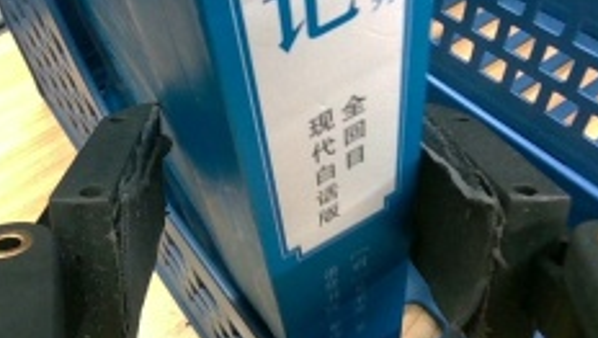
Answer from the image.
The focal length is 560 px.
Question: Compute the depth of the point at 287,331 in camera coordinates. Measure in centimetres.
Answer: About 10.0 centimetres.

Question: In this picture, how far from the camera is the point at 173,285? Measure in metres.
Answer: About 0.198 metres.

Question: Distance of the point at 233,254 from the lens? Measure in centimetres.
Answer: About 10.8 centimetres.

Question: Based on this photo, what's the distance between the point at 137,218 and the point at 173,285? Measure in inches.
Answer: About 4.9 inches.

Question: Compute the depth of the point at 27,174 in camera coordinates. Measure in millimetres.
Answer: About 265 millimetres.

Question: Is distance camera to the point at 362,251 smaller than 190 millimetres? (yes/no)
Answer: Yes.

